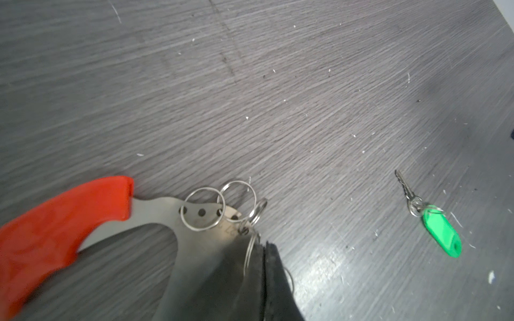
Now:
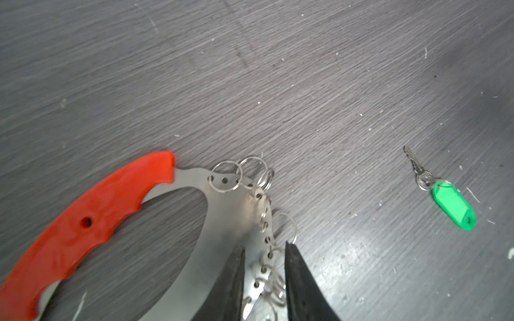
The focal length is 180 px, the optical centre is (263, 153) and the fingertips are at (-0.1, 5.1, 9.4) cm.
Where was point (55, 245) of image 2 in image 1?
out of view
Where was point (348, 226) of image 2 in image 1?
[346, 262]
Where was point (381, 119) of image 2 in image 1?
[373, 141]
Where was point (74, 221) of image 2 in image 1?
out of view
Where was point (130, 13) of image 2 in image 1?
out of view
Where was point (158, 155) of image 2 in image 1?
[108, 182]
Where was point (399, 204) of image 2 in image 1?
[393, 233]
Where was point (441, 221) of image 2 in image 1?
[432, 249]
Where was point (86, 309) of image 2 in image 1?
out of view
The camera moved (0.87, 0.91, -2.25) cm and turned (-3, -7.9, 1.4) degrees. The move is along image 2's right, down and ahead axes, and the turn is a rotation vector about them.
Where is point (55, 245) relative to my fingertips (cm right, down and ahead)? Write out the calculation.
Same point in image 1: out of view, so can't triangulate
Depth by eye ≈ 10.3 cm
Right of the camera ≈ -11.9 cm
Down from the camera ≈ 4.9 cm
From the fingertips = (right, down, depth) - fingertips = (-11.9, 4.9, 10.3) - (-0.1, 5.1, 9.4) = (-11.8, -0.2, 0.9) cm
Would the fingertips close on that exact spot? no
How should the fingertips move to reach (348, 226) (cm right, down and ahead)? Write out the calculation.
Same point in image 1: (346, 262)
Lens distortion: small
Corrected for the turn = (346, 262) rotated by (3, 7.9, -1.4) degrees = (378, 255)
Parallax in x = 378 - 348 = 30 px
Pixels from centre = 378 - 263 = 115 px
Depth = (focal length * move right - pixels from centre * move ahead) / parallax = (180 * 0.87 - 115 * (-2.25)) / 30 = (156.6 - (-258.75)) / 30 = 415.35 / 30 = 13.8 cm
Right of the camera ≈ 6.6 cm
Down from the camera ≈ 5.3 cm
From the fingertips = (right, down, depth) - fingertips = (6.6, 5.3, 13.8) - (-0.1, 5.1, 9.4) = (6.7, 0.2, 4.4) cm
Would the fingertips close on that exact spot? no
